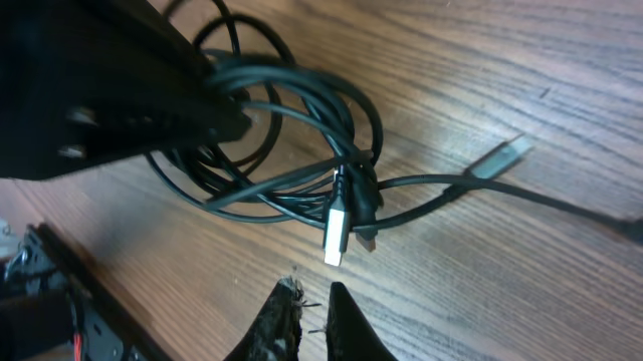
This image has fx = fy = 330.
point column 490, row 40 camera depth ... 19.3 centimeters
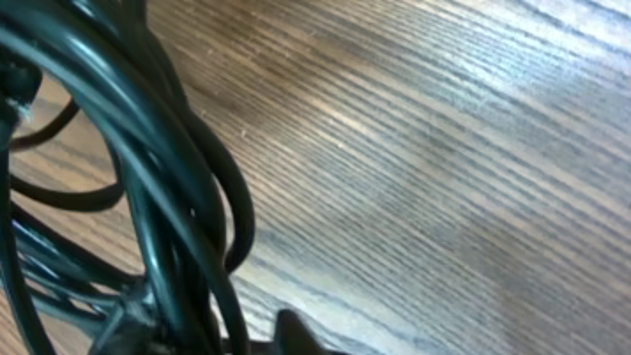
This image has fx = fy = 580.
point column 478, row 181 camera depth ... 21.2 centimeters
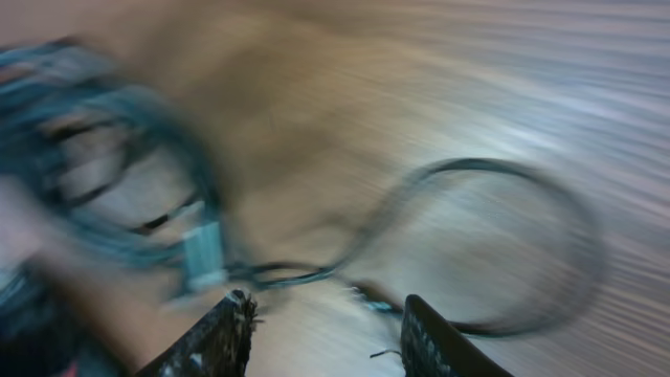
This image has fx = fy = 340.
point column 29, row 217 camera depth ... 46.5 centimeters
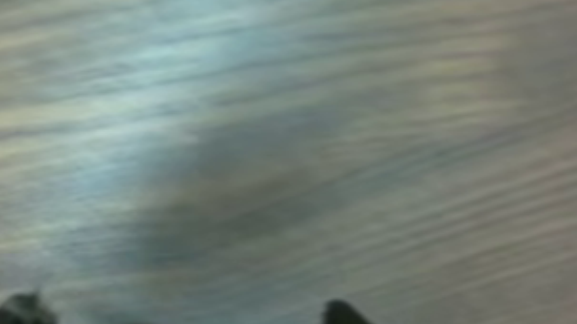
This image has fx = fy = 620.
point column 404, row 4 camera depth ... 20.0 centimeters
